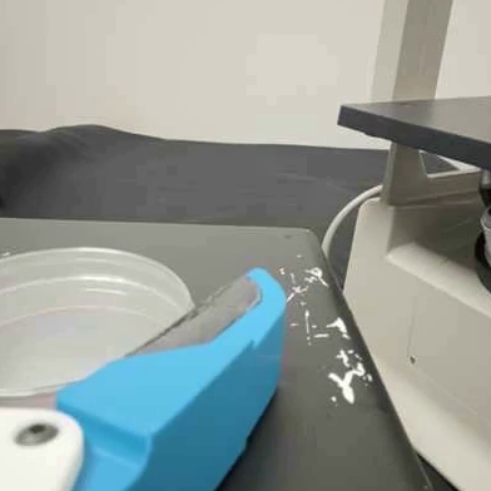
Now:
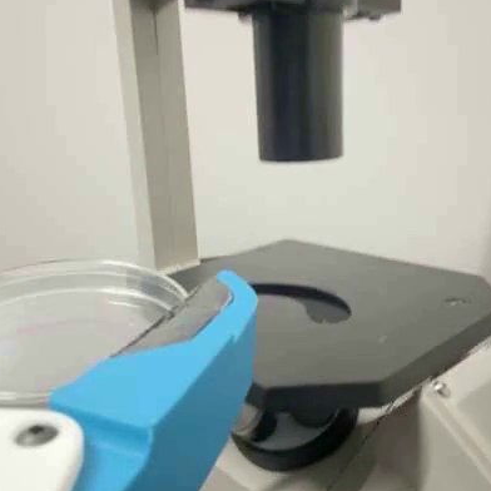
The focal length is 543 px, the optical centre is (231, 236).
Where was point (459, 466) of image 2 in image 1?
out of view
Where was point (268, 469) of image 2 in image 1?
out of view
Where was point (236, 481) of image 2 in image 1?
[477, 311]
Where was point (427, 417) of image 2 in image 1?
out of view
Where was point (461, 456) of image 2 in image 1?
out of view
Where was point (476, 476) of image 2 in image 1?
out of view
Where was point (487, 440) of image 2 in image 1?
out of view
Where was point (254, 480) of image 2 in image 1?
out of view
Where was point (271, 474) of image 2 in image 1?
out of view
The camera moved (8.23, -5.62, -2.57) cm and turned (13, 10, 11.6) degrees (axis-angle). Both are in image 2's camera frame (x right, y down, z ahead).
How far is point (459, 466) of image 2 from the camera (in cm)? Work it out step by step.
Same point in image 1: out of view, so can't triangulate
Estimated depth ≈ 20.3 cm
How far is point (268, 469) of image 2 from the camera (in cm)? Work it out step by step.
Same point in image 1: out of view, so can't triangulate
Estimated depth ≈ 29.7 cm
